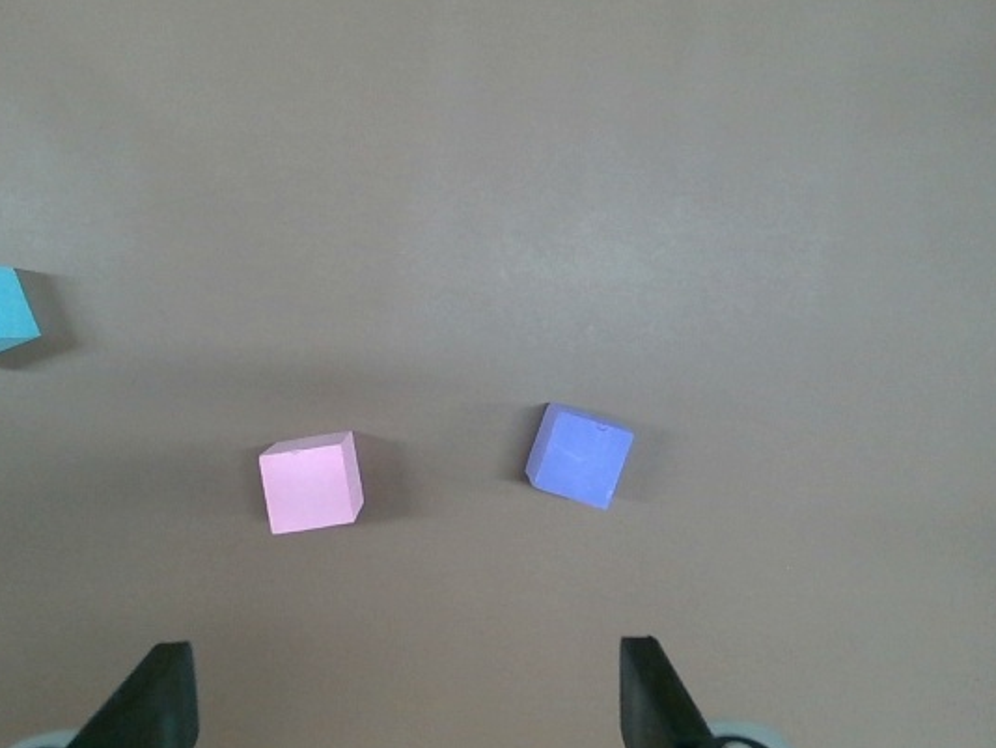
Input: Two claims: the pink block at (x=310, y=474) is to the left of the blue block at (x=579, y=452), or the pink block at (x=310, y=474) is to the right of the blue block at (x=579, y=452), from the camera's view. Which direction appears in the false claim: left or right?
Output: right
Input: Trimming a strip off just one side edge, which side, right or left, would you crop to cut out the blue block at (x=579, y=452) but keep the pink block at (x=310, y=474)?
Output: right
